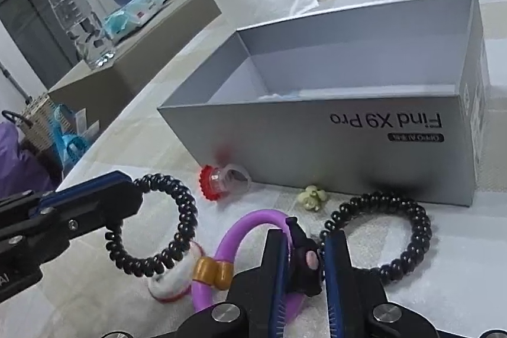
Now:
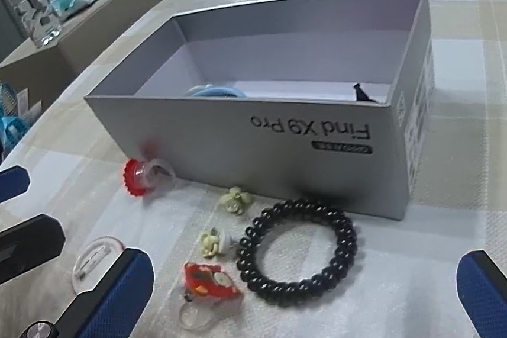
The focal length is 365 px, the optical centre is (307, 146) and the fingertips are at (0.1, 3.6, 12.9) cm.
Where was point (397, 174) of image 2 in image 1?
[466, 161]
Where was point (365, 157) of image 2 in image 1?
[438, 145]
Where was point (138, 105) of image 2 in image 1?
[213, 111]
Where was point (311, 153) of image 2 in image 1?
[386, 145]
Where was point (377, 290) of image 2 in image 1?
[453, 272]
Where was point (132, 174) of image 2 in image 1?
[207, 179]
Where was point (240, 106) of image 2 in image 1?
[318, 105]
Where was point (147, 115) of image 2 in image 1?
[222, 121]
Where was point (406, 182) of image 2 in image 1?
[473, 169]
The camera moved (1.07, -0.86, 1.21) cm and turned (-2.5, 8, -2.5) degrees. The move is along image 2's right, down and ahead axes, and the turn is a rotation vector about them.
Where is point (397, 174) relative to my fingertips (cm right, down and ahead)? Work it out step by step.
In image 1: (466, 161)
Lens distortion: too large to triangulate
Estimated depth ≈ 13.3 cm
Right of the camera = (x - centre x) * depth / focal length = (397 - 307) * 13.3 / 365 = 3.3 cm
Down from the camera = (y - centre y) * depth / focal length = (174 - 146) * 13.3 / 365 = 1.0 cm
Offset = (right, down, depth) - fingertips = (3.3, 1.0, 13.3) - (0.1, 3.6, 12.9) = (3.2, -2.6, 0.4) cm
If I closed now, would that point be between the fingertips? no
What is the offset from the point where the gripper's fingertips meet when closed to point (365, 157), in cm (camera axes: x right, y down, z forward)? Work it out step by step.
In image 1: (438, 145)
Lens distortion: small
With the camera's turn undone = (438, 145) rotated by (2.5, -8, 2.5) degrees = (383, 134)
Parallax in y = 134 - 157 = -23 px
Pixels from centre = 134 - 146 = -12 px
Depth = (focal length * move down - pixels from centre * move ahead) / parallax = (365 * (-0.86) - (-12) * 1.21) / (-23) = (-313.9 - (-14.52)) / (-23) = -299.38 / (-23) = 13.0 cm
Right of the camera = (x - centre x) * depth / focal length = (365 - 307) * 13.0 / 365 = 2.1 cm
Down from the camera = (y - centre y) * depth / focal length = (157 - 146) * 13.0 / 365 = 0.4 cm
Offset = (right, down, depth) - fingertips = (2.1, 0.4, 13.0) - (0.1, 3.6, 12.9) = (2.0, -3.2, 0.1) cm
If I closed now, would that point be between the fingertips? no
